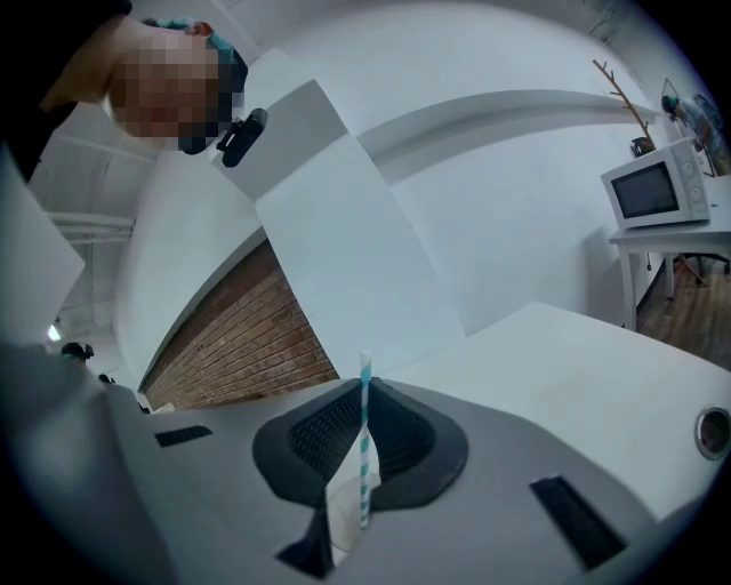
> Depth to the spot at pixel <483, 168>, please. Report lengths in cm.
50.5 cm
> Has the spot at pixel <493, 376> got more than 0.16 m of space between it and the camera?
Yes
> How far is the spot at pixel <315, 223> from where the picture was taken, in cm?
46.7 cm
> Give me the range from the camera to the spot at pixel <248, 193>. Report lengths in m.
0.466 m
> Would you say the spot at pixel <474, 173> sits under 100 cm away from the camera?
Yes
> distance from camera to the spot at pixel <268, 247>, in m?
0.699 m
